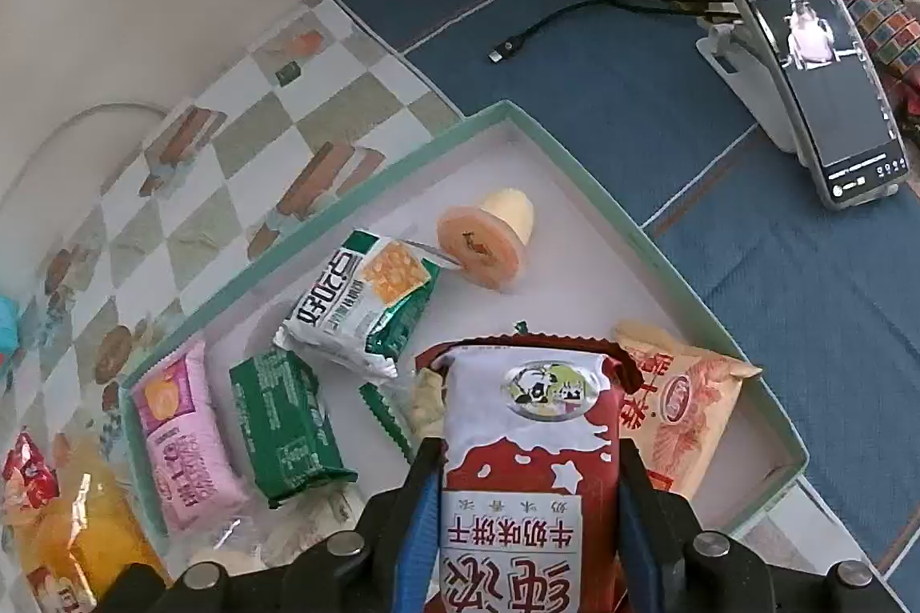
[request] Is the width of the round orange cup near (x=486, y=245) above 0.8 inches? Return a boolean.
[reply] true
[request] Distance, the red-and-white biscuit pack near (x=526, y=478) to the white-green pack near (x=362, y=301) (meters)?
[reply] Approximately 0.142 meters.
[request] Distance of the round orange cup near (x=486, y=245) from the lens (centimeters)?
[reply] I'd estimate 21.6 centimeters.
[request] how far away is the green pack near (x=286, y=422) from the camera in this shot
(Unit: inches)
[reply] Its depth is about 8.0 inches.
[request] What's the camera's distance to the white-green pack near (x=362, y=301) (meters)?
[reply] About 0.212 meters.
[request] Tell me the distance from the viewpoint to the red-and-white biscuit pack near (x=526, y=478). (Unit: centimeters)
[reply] It's 9.7 centimeters away.
